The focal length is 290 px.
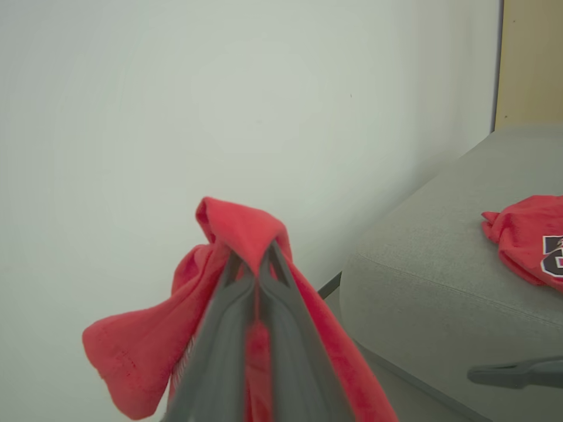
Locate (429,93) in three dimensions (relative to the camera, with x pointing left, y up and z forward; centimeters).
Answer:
(-59.0, 47.0, 115.8)

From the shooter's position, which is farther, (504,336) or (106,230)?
(106,230)

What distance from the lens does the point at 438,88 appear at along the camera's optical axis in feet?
3.939

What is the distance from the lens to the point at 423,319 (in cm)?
50.1

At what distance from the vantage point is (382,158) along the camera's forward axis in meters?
1.022

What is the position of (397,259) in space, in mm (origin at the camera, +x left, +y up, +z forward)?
(-212, -90, 544)

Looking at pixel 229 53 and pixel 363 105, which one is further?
pixel 363 105

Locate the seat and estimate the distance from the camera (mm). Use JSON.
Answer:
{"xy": [443, 258], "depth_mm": 502}

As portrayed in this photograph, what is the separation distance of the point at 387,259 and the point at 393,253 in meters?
0.016

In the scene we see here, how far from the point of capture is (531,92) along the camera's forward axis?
53.84 inches

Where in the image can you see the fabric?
(238, 228)

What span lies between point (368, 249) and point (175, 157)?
423mm

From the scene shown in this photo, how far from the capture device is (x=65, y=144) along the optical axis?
0.410 metres

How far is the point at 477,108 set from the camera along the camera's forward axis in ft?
5.007

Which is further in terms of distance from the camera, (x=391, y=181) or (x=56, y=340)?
(x=391, y=181)

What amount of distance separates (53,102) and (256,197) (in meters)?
0.428

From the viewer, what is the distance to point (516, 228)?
0.453 meters

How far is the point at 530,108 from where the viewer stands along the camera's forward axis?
1.391 metres

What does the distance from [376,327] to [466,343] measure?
0.542 ft
